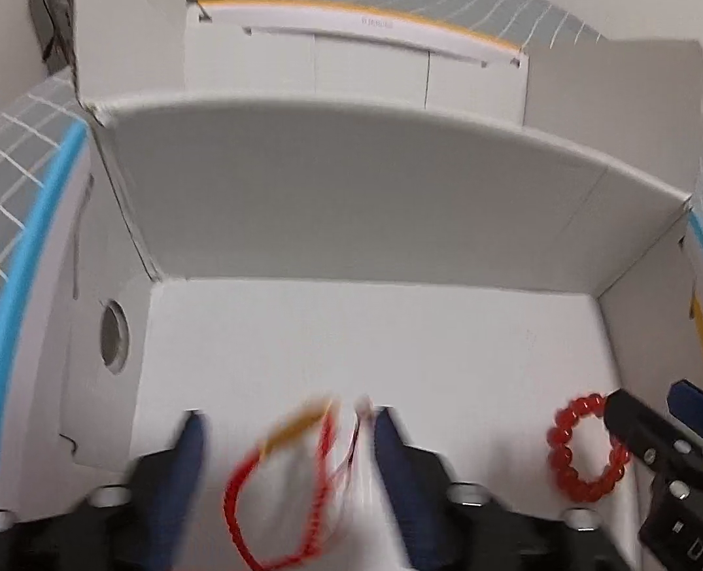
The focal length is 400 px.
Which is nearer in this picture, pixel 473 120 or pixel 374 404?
pixel 473 120

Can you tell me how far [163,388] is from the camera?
18.5 cm

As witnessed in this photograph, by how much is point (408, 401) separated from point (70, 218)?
0.181 meters

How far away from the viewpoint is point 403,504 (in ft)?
0.275

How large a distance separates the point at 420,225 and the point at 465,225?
2.5 centimetres

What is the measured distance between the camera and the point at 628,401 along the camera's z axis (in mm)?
127

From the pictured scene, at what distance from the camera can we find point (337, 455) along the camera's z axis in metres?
0.186

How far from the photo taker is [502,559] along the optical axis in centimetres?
5.5

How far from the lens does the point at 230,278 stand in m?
0.225

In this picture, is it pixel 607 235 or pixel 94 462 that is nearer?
pixel 94 462

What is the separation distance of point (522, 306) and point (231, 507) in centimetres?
21.9

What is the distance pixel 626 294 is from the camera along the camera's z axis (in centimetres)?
25.1

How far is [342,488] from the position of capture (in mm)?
178

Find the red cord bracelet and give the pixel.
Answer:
(281, 498)

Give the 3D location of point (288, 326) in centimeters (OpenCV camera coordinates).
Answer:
(-3.5, 2.2, 21.8)

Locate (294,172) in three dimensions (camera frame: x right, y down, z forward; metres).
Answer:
(-0.023, -0.048, 0.166)

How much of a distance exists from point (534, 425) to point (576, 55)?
1.059 feet

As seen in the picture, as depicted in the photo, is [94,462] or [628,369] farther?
[628,369]
